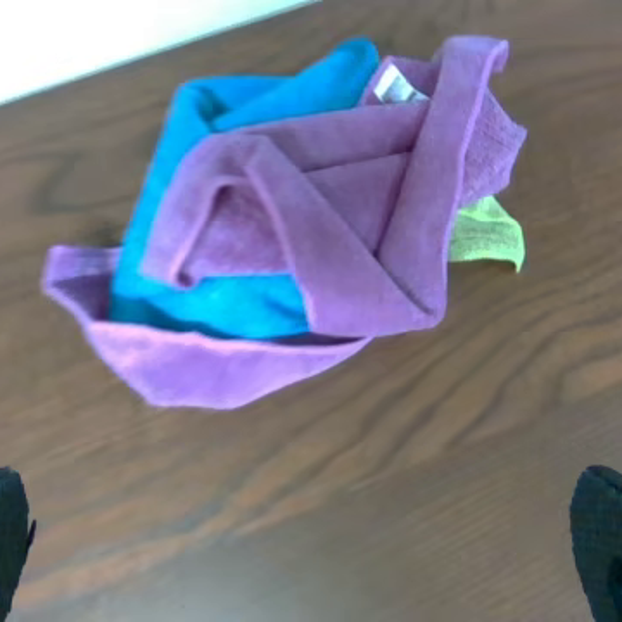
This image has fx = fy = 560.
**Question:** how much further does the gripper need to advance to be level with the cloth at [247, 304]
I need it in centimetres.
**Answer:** 21.9

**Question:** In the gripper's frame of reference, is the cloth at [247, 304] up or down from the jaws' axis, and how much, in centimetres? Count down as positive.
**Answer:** 5.9

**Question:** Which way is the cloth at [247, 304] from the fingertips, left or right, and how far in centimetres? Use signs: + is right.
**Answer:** -2.5

